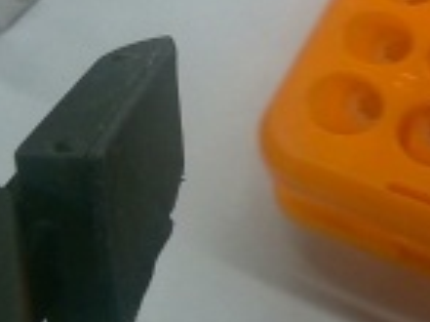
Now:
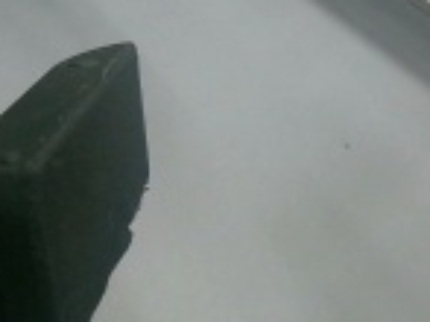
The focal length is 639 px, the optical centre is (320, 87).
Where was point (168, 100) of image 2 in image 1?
out of view
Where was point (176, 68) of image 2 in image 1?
out of view
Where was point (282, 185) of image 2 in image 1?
out of view
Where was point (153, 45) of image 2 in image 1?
out of view
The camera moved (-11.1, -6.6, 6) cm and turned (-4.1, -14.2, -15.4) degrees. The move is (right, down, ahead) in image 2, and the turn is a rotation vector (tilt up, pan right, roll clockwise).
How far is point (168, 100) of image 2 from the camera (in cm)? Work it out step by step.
Same point in image 1: out of view, so can't triangulate
Estimated depth ≈ 20.4 cm
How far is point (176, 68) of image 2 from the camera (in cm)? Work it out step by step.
Same point in image 1: out of view, so can't triangulate
Estimated depth ≈ 21.1 cm
